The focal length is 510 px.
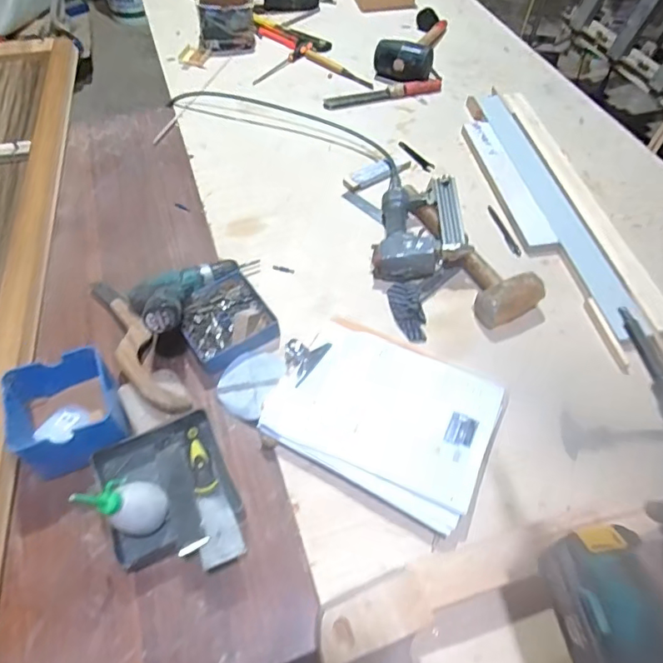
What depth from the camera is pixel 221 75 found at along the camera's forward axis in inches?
48.92

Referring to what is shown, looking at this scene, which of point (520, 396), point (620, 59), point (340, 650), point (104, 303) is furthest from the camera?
point (620, 59)

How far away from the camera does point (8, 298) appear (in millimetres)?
825

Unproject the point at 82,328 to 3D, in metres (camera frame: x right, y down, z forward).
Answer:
(-0.410, -0.005, 0.835)

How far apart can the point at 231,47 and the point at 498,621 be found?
1347 millimetres

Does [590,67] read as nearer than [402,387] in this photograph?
No

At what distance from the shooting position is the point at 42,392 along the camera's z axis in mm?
690

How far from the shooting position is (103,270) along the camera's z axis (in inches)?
35.18

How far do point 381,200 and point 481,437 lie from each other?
486mm

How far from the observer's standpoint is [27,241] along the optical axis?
89.2 centimetres

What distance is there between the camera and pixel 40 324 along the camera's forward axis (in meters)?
0.813

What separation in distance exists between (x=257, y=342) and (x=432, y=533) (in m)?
0.373

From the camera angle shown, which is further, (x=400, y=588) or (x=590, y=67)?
(x=590, y=67)

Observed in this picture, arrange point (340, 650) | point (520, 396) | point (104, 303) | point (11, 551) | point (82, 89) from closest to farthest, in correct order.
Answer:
point (340, 650)
point (11, 551)
point (520, 396)
point (104, 303)
point (82, 89)

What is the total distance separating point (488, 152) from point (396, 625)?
35.27 inches

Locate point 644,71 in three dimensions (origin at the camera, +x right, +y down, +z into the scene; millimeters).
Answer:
(1182, -984, 1912)

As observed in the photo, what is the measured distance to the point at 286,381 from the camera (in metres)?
0.742

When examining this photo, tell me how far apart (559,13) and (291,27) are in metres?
1.641

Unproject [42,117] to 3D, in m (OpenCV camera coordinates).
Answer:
(-0.633, -0.469, 1.107)

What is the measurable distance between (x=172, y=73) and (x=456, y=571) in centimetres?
124.3

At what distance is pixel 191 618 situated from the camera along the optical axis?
0.596 meters

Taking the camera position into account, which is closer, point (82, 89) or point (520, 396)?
point (520, 396)

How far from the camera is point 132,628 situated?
1.920 feet
